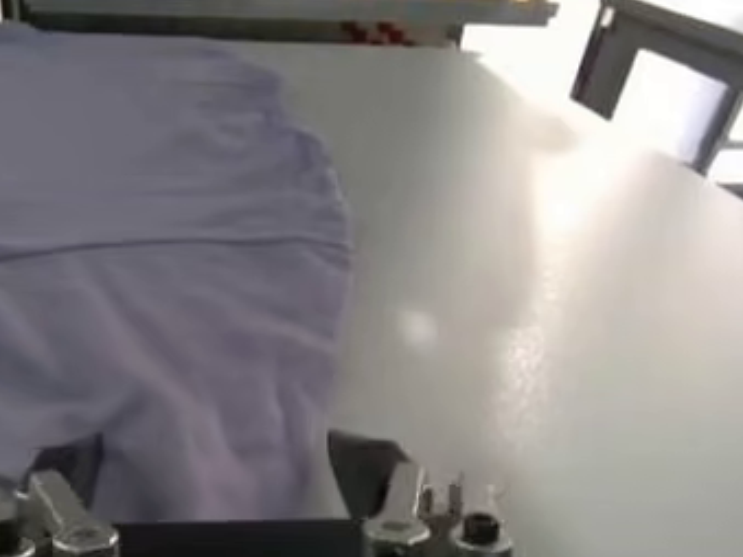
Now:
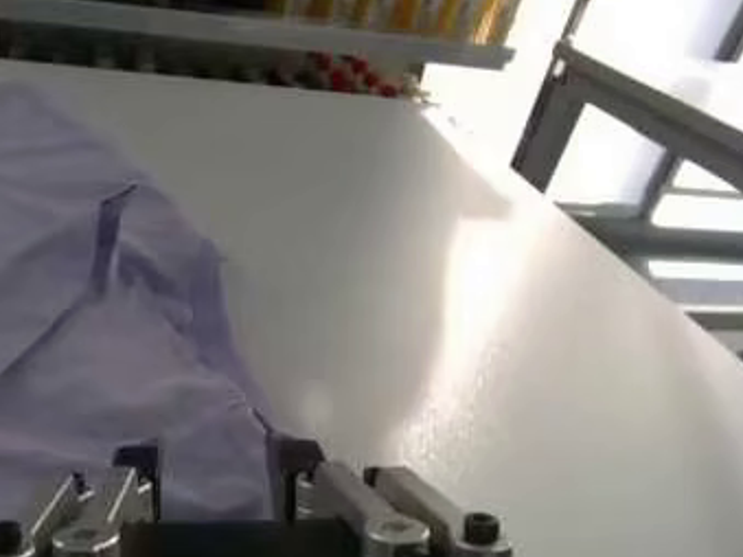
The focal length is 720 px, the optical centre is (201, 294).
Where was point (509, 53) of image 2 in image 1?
[552, 8]
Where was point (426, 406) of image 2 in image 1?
[522, 326]
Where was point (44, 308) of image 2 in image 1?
[126, 251]
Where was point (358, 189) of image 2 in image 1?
[421, 132]
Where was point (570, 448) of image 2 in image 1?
[679, 359]
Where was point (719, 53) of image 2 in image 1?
out of view
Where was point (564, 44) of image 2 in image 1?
out of view
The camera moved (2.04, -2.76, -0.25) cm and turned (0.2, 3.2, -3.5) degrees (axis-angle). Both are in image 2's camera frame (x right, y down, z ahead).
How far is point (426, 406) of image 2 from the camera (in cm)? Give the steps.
Match in image 1: (522, 326)
Lens distortion: small
Corrected for the turn = (522, 326) rotated by (-0.2, -3.2, 3.5) degrees = (472, 346)
Shift in y = 346 − 406 = -60 px
Pixels from centre = 346 − 294 = 52 px
Depth = (focal length × move down − pixels from centre × move ahead) / shift = (720 × (-2.76) − 52 × (-0.25)) / (-60) = (-1987.2 − (-13)) / (-60) = -1974.2 / (-60) = 32.9 cm
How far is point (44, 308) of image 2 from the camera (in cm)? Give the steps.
Match in image 1: (126, 251)
Lens distortion: small
Corrected for the turn = (126, 251) rotated by (-0.2, -3.2, 3.5) degrees = (88, 247)
Shift in y = 247 − 308 = -61 px
Pixels from centre = 247 − 294 = -47 px
Depth = (focal length × move down − pixels from centre × move ahead) / shift = (720 × (-2.76) − (-47) × (-0.25)) / (-61) = (-1987.2 − 11.75) / (-61) = -1998.95 / (-61) = 32.8 cm
